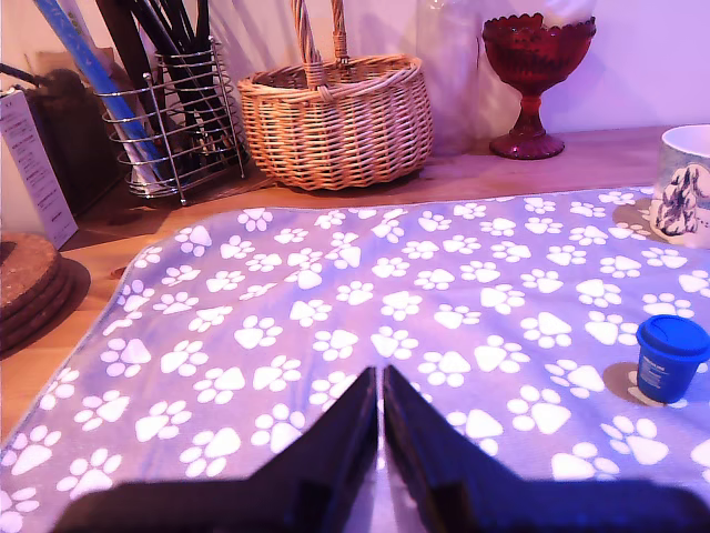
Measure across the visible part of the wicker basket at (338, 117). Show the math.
Physical size: about 20.0 cm
Edges: (243, 107), (423, 78)
Apparent size = sqrt((423 - 243)^2 + (107 - 78)^2) = 182 px
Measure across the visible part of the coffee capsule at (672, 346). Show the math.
Physical size: about 4.9 cm
Edges: (672, 315), (672, 402)
Apparent size = 402 - 315 = 87 px
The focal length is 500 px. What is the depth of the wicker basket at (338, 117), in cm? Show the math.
Depth = focal length * physical size / apparent size = 500 * 20.0 / 182 = 54.9 cm
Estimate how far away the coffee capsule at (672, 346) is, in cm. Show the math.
Depth = focal length * physical size / apparent size = 500 * 4.9 / 87 = 28.2 cm
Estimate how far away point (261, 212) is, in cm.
51.4
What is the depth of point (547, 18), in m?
0.54
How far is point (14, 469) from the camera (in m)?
0.28
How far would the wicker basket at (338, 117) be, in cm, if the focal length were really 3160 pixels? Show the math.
Depth = focal length * physical size / apparent size = 3160 * 20.0 / 182 = 347.3 cm
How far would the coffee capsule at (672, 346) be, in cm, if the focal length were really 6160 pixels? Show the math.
Depth = focal length * physical size / apparent size = 6160 * 4.9 / 87 = 346.9 cm
